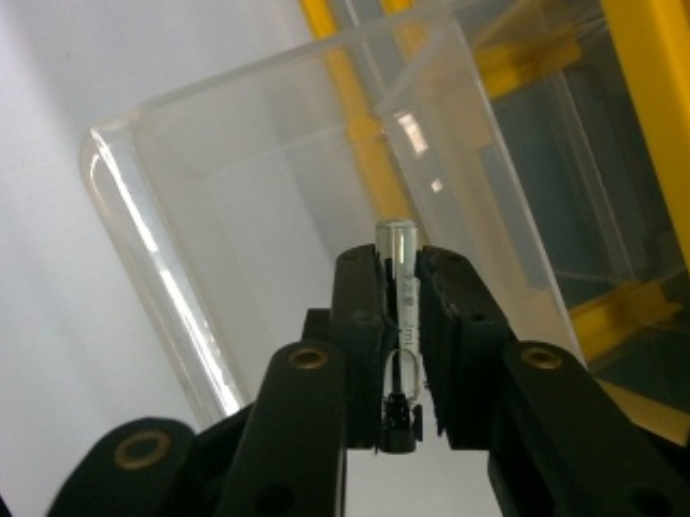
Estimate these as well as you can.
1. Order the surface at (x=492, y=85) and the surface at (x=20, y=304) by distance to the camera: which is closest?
The surface at (x=492, y=85).
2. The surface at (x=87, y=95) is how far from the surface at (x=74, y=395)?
About 16.8 cm.
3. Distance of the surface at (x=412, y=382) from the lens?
About 9.2 cm.
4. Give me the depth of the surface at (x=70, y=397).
About 26.4 cm.
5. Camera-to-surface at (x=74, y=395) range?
About 26.5 cm.
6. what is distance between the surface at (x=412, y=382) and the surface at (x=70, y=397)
About 24.6 cm.
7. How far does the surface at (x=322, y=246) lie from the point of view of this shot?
About 28.8 cm.
